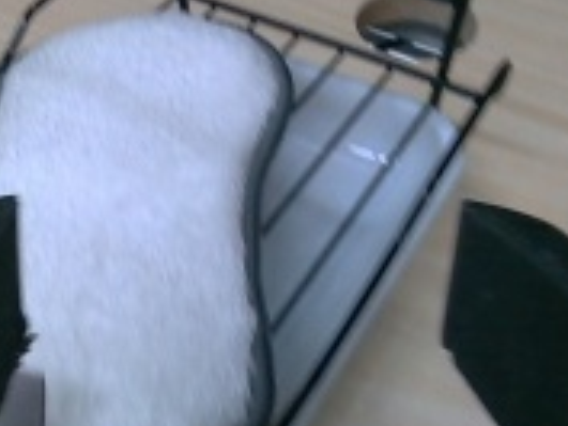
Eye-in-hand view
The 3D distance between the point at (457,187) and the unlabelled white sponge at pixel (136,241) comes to 12.4 cm.
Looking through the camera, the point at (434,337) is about 21.4 cm away.
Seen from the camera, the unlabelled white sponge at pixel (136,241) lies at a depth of 16.6 cm.
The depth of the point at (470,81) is 27.9 cm.
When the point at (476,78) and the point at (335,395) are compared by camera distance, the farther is the point at (476,78).
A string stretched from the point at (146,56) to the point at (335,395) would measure 11.2 cm.
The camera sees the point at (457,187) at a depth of 24.7 cm.
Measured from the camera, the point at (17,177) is 17.6 cm away.
